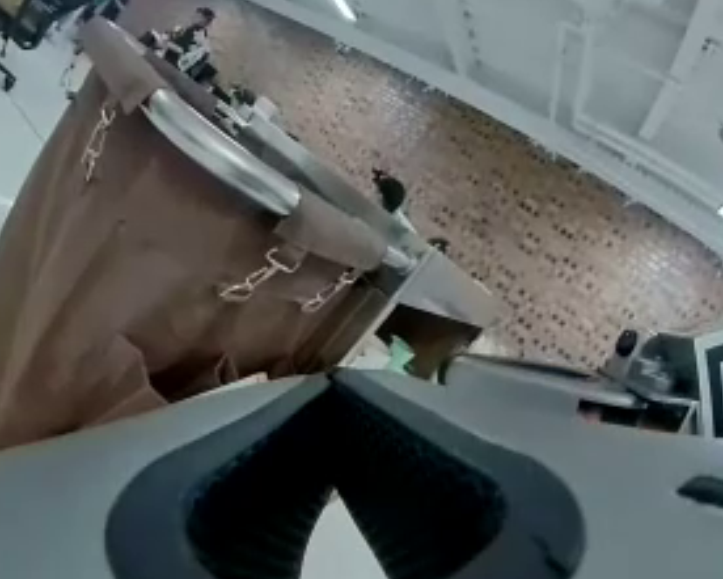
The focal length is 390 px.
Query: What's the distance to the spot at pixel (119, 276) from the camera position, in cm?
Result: Along the camera's viewing axis, the spot at pixel (119, 276) is 25.7 cm out.
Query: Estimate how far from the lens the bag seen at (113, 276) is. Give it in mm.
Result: In camera coordinates, the bag seen at (113, 276) has a depth of 257 mm.
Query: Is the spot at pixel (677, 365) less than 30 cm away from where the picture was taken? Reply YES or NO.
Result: YES
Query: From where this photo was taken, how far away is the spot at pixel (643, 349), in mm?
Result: Seen from the camera, the spot at pixel (643, 349) lies at a depth of 235 mm.
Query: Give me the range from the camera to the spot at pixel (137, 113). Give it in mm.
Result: The depth of the spot at pixel (137, 113) is 226 mm.
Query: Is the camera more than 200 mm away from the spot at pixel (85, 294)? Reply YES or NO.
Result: YES
